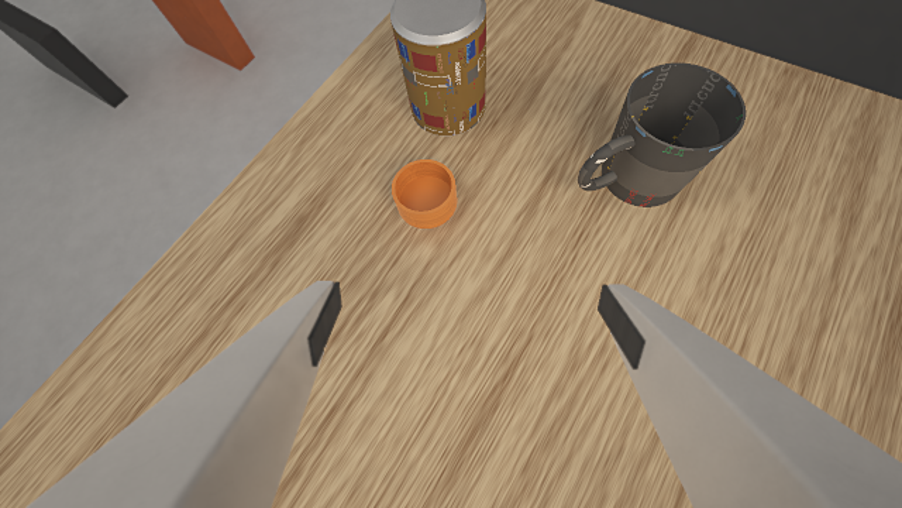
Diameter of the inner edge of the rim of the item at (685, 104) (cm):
7.5
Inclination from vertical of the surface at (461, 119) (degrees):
0
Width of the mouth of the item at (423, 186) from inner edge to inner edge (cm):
4.9
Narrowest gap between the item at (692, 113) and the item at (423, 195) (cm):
9.8
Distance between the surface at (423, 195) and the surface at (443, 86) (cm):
9.2
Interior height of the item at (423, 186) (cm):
2.2
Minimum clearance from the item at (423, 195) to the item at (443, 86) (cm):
4.4
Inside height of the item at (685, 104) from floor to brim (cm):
8.0
